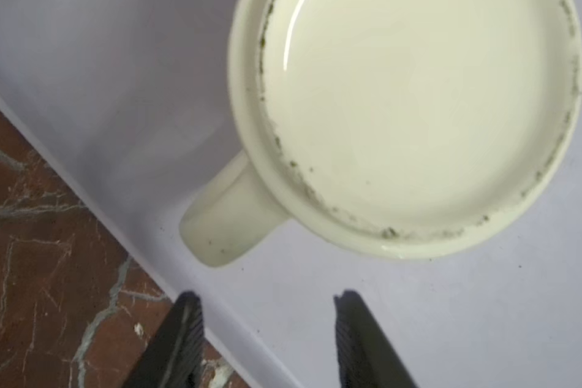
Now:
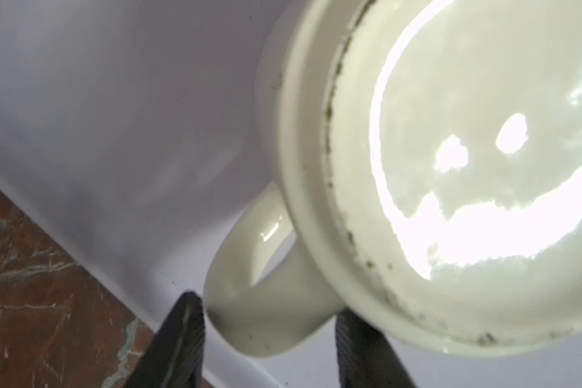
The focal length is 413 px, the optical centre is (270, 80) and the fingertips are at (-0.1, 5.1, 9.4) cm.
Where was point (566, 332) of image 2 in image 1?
[458, 233]
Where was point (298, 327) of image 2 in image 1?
[250, 228]
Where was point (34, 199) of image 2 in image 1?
[48, 143]
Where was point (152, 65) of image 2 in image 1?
[152, 38]
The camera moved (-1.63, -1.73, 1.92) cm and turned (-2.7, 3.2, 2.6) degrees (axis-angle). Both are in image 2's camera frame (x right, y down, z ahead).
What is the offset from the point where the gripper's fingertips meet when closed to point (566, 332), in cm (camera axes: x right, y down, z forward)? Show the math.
Same point in image 1: (458, 233)
Lens distortion: small
With the camera's turn undone = (458, 233) rotated by (2.7, -3.2, -2.6) degrees = (434, 200)
Parallax in x = 434 − 566 = -132 px
Pixels from centre = 434 − 270 = 164 px
Depth = (focal length × move right − pixels from centre × move ahead) ÷ parallax = (413 × (-1.63) − 164 × 1.92) ÷ (-132) = (-673.19 − 314.88) ÷ (-132) = -988.07 ÷ (-132) = 7.5 cm
Right of the camera ≈ 5.4 cm
Down from the camera ≈ 4.3 cm
From the fingertips = (right, down, depth) − fingertips = (5.4, 4.3, 7.5) − (-0.1, 5.1, 9.4) = (5.5, -0.8, -1.9) cm
Between the fingers? no
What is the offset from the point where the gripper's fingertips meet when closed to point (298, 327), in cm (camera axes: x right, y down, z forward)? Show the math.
Same point in image 1: (250, 228)
Lens distortion: small
With the camera's turn undone = (250, 228) rotated by (2.7, -3.2, -2.6) degrees = (234, 208)
Parallax in y = 208 − 327 = -119 px
Pixels from centre = 208 − 80 = 128 px
Depth = (focal length × move down − pixels from centre × move ahead) ÷ parallax = (413 × (-1.73) − 128 × 1.92) ÷ (-119) = (-714.49 − 245.76) ÷ (-119) = -960.25 ÷ (-119) = 8.1 cm
Right of the camera ≈ 0.5 cm
Down from the camera ≈ 4.5 cm
From the fingertips = (right, down, depth) − fingertips = (0.5, 4.5, 8.1) − (-0.1, 5.1, 9.4) = (0.6, -0.6, -1.3) cm
Between the fingers? maybe
